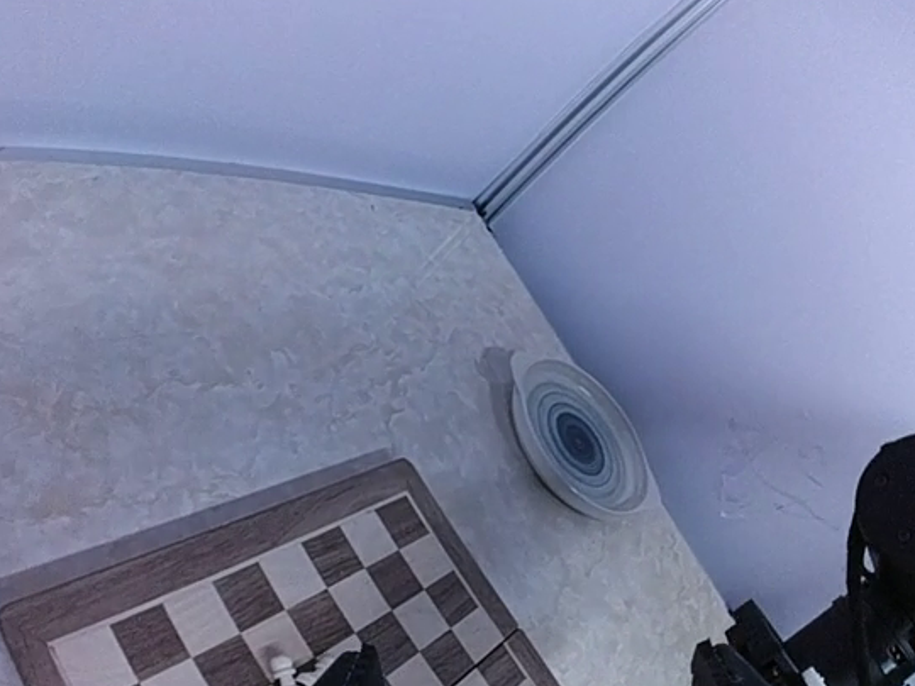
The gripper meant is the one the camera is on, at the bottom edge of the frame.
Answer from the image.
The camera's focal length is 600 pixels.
the square wooden chessboard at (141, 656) along-axis offset from the gripper tips - 7.6 centimetres.
TCP correction for the square wooden chessboard - Left 17.8 centimetres, down 12.0 centimetres.
